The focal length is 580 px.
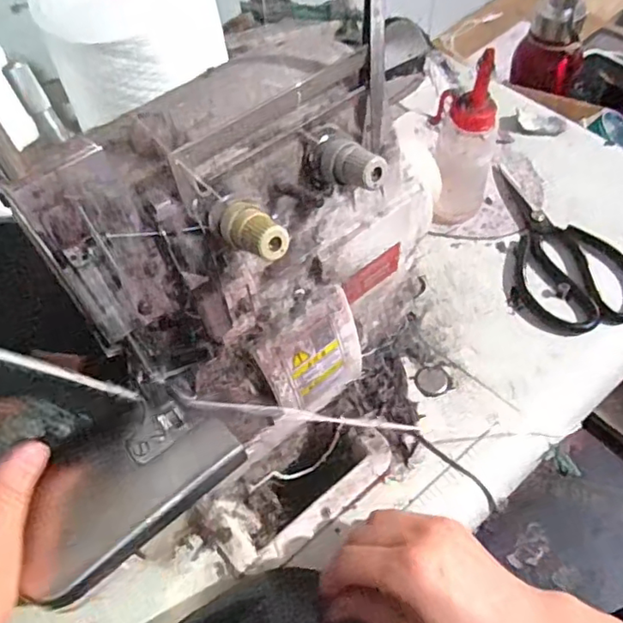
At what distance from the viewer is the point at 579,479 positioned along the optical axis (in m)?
0.435

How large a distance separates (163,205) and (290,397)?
0.162m

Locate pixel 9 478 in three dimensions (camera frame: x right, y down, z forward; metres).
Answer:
(-0.150, 0.083, 0.281)

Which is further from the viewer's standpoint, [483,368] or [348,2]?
[348,2]

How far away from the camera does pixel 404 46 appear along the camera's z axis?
643 millimetres

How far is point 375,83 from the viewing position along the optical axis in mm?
309

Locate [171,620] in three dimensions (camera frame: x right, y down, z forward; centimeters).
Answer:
(-9.1, 20.0, 36.2)

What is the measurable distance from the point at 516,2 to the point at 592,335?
0.968 meters

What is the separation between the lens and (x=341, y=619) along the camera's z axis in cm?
33.6

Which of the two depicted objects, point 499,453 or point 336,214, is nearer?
point 336,214

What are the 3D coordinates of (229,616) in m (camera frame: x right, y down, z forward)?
(-0.049, 0.184, 0.337)

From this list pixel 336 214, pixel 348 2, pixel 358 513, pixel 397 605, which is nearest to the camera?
pixel 397 605

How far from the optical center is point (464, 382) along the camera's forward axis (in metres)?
0.443

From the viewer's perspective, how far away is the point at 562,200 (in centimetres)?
53.2

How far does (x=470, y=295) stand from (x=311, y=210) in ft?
0.685

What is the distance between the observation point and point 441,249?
51.7cm

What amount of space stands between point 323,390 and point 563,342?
0.202m

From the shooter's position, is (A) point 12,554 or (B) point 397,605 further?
(B) point 397,605

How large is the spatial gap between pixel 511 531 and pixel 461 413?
9.3 centimetres

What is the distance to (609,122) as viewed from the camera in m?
0.618

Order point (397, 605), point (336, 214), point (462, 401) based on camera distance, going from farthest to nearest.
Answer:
1. point (462, 401)
2. point (336, 214)
3. point (397, 605)

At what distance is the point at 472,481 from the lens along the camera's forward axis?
0.401 metres

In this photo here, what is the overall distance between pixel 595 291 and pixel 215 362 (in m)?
0.324
